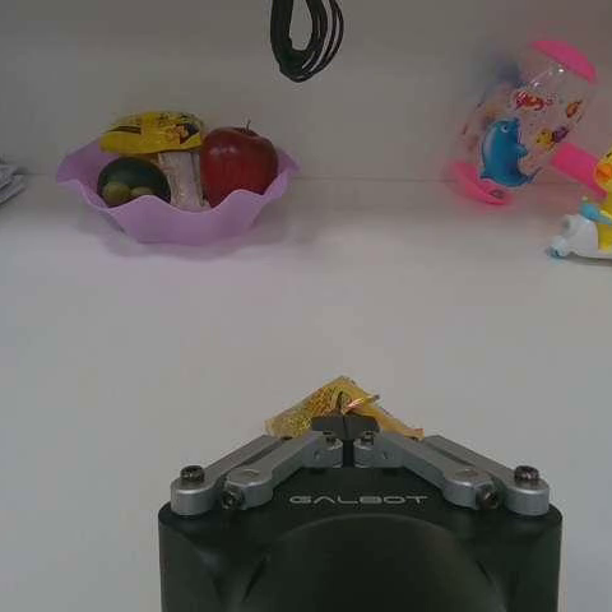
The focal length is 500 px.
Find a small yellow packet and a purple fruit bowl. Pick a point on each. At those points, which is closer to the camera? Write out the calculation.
Small yellow packet: at (145, 133), depth ≈ 46.5 cm
Purple fruit bowl: at (145, 217), depth ≈ 40.6 cm
Depths: 40.6 < 46.5
Closer to the camera: purple fruit bowl
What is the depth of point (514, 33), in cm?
54.3
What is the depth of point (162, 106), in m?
0.541
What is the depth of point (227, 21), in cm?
50.2
